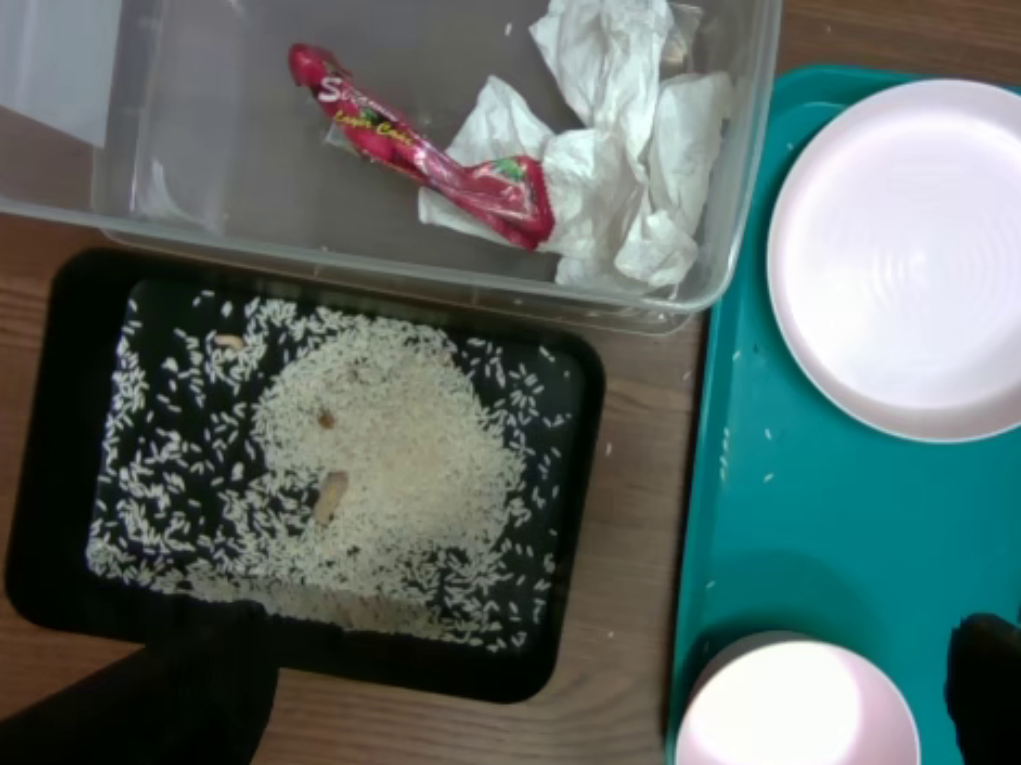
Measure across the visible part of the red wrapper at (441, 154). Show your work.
True span ≈ 13.4 cm
Edges: (290, 67), (553, 218)
Span in the image = √((553 − 290)² + (218 − 67)²) = 303 px
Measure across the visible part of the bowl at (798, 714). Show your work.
True span ≈ 10.6 cm
Edges: (690, 706), (907, 706)
Span in the image = 907 − 690 = 217 px
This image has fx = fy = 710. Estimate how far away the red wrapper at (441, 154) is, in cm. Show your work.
Distance = focal length × true span / span in the image = 710 × 13.4 / 303 = 31.4 cm
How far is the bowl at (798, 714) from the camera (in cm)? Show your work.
Distance = focal length × true span / span in the image = 710 × 10.6 / 217 = 34.7 cm
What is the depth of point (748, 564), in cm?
38.4
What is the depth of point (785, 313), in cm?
37.2
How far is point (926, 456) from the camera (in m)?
0.39
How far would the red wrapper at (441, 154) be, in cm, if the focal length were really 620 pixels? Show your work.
Distance = focal length × true span / span in the image = 620 × 13.4 / 303 = 27.4 cm
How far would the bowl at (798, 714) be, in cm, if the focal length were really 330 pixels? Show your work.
Distance = focal length × true span / span in the image = 330 × 10.6 / 217 = 16.1 cm
